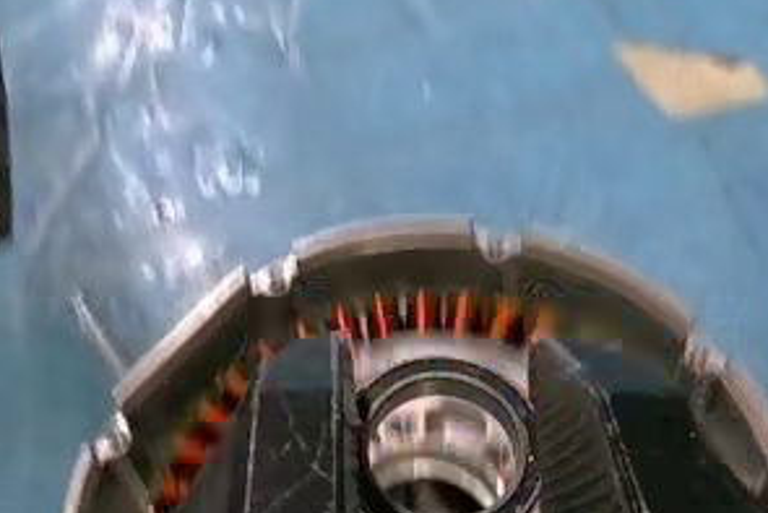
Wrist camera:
longest side of the small pale scrap - 27 millimetres.
estimated depth of the small pale scrap - 217 millimetres.
